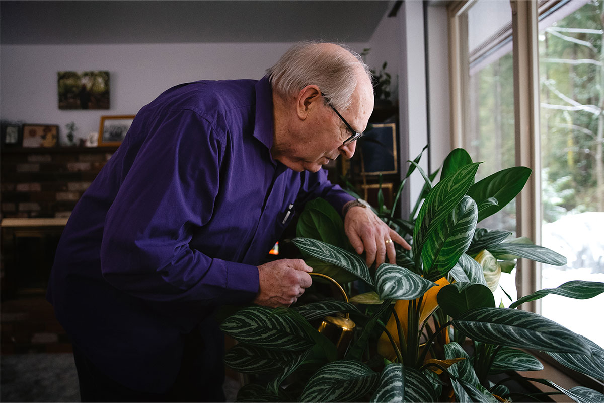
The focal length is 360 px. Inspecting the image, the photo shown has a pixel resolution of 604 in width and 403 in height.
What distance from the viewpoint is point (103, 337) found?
980 mm

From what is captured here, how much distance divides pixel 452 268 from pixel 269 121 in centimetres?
57

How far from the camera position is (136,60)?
13.3 feet

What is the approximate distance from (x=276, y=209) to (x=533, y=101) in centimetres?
120

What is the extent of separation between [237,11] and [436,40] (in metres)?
1.78

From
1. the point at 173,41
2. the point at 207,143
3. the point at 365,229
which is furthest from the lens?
the point at 173,41

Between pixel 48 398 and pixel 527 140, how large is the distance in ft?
10.4

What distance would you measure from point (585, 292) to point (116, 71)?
458cm

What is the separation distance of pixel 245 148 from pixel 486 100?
1.73 m

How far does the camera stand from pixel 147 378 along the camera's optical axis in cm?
102

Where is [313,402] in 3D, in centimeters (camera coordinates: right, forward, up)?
(2, 60, -33)

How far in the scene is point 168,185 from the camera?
72 centimetres

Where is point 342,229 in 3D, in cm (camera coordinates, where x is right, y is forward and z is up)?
(12, 103, -8)

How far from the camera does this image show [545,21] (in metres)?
1.49

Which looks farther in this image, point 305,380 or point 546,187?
point 546,187

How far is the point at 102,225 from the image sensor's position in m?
0.91

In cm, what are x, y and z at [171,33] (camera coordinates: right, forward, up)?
(-133, 369, 171)

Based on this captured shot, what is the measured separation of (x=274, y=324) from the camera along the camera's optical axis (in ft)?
2.34

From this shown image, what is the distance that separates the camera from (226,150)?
851 mm

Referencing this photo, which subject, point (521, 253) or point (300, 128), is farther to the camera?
point (300, 128)

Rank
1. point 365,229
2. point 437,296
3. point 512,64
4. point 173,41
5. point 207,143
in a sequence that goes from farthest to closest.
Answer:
point 173,41, point 512,64, point 365,229, point 207,143, point 437,296

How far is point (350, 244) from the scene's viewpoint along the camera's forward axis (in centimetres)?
102

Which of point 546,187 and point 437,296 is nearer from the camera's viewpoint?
point 437,296
